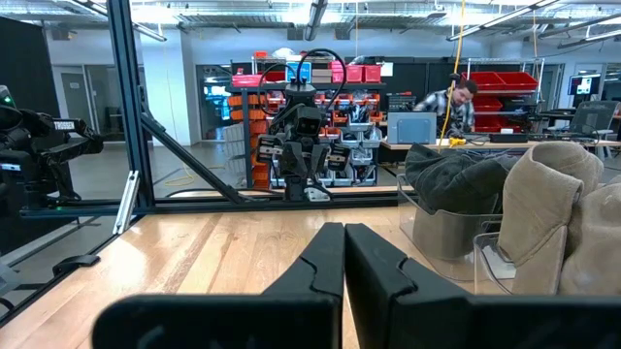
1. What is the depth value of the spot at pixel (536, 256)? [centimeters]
27.9
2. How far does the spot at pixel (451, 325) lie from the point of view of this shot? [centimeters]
4.0
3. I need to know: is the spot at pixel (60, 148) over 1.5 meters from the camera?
no
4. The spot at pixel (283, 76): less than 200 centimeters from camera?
no
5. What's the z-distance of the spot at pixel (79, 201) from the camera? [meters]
0.783
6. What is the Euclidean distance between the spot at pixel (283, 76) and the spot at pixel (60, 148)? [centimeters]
204.6
